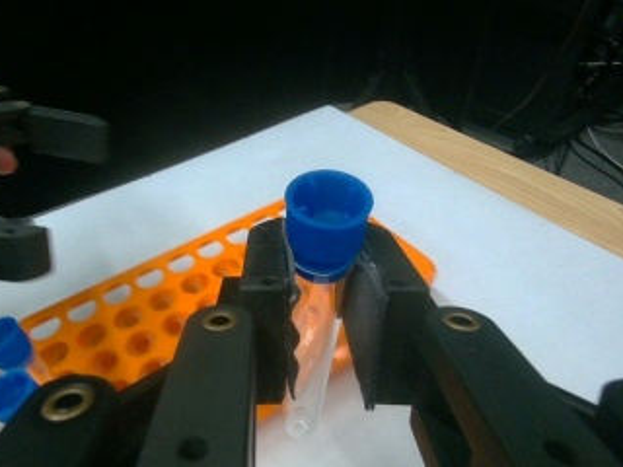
Depth to point [458, 203], please. Give it in mm.
397 millimetres.
Depth to point [516, 209], please. Give it in mm.
389 millimetres.
Depth to point [14, 107], please. Give it in mm.
204 millimetres.
Depth to point [119, 69], please. Give it in mm.
1035 millimetres.
Depth to point [594, 228], please. Give it in mm.
398 millimetres.
Depth to point [59, 181], please. Give it in mm.
1053 millimetres.
Range to point [152, 131]? Give it in mm.
1192 millimetres.
What's the length of the vector from point [14, 107] to point [59, 181]? Give it in mm.
993 millimetres.
